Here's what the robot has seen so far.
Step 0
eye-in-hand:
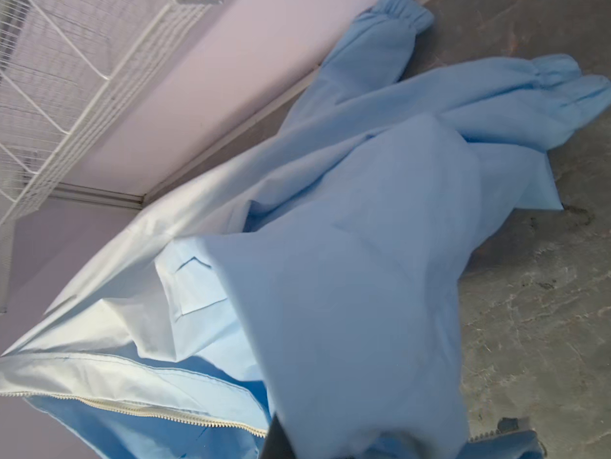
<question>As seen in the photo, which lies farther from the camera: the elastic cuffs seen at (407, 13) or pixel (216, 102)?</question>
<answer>pixel (216, 102)</answer>
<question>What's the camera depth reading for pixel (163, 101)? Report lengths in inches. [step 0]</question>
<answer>22.2</answer>
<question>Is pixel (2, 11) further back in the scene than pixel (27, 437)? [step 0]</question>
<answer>no</answer>
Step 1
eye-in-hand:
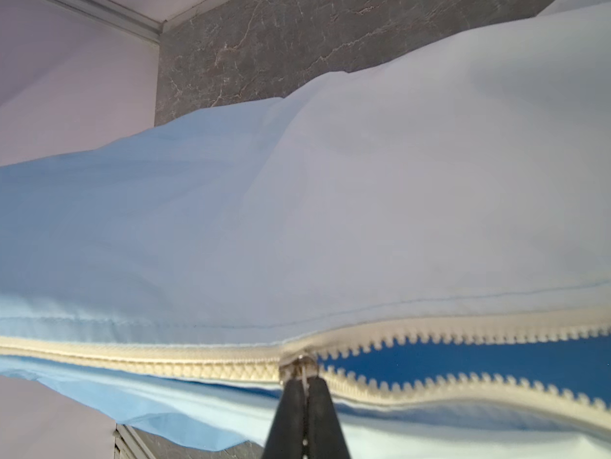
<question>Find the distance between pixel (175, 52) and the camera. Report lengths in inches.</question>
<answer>21.4</answer>
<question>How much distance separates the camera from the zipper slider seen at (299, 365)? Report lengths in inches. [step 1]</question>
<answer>3.9</answer>
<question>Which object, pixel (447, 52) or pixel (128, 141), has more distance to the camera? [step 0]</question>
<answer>pixel (128, 141)</answer>
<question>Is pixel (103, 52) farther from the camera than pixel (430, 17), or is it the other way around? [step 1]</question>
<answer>pixel (103, 52)</answer>
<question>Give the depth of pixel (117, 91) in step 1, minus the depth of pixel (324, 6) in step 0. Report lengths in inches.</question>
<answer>7.0</answer>
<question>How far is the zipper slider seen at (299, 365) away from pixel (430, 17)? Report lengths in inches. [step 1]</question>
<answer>11.4</answer>
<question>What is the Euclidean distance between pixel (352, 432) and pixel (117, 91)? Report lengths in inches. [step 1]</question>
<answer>26.6</answer>
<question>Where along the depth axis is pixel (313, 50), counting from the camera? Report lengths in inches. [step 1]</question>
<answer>13.8</answer>
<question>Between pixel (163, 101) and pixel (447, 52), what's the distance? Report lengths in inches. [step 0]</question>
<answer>18.0</answer>
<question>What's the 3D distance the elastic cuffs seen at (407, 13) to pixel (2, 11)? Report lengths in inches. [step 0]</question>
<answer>18.6</answer>
